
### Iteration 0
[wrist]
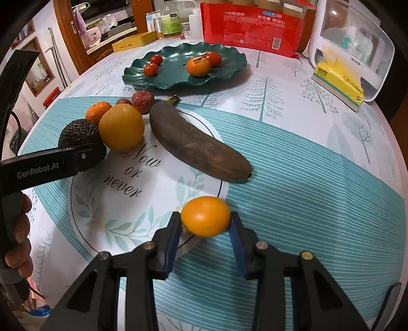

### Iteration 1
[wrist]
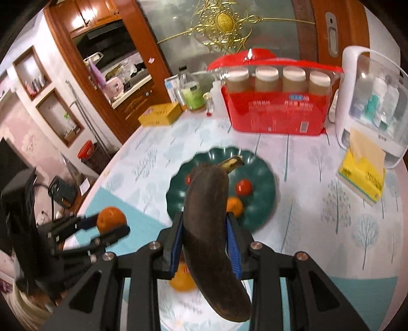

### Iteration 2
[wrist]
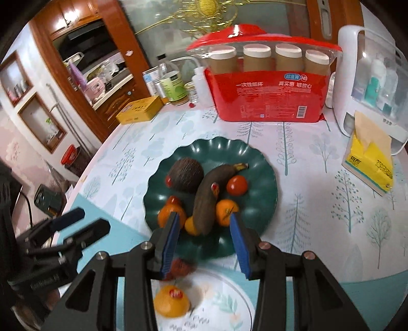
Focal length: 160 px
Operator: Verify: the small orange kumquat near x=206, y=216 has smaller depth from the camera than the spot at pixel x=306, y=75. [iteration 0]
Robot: Yes.
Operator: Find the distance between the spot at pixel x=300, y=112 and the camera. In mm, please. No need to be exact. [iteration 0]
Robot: Around 190 millimetres.
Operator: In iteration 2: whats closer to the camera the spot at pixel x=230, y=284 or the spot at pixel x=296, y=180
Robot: The spot at pixel x=230, y=284.
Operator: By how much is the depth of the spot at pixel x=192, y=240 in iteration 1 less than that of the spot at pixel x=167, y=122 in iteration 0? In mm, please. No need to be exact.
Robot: 39 millimetres.
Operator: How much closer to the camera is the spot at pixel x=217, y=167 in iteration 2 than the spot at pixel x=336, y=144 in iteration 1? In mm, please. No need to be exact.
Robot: 53 millimetres.
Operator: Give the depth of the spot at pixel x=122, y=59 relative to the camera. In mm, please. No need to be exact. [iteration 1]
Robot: Around 1402 millimetres.
